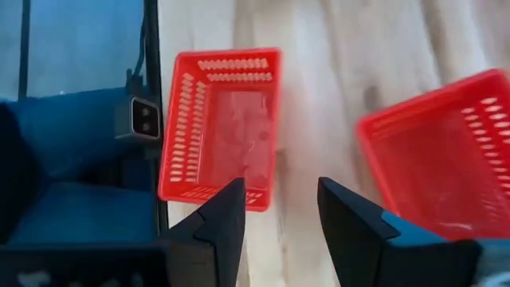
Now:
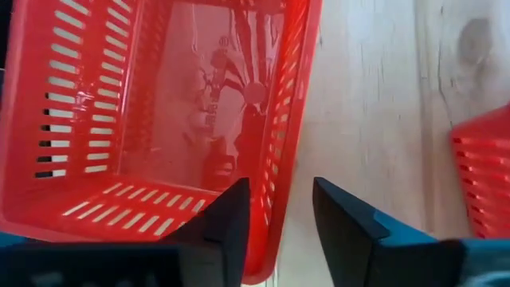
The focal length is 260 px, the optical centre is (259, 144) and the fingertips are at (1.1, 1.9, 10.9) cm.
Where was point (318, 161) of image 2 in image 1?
[300, 166]
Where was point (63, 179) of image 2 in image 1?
[182, 182]
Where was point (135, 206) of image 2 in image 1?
[209, 193]
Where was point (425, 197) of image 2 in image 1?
[361, 185]
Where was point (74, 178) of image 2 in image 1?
[185, 182]
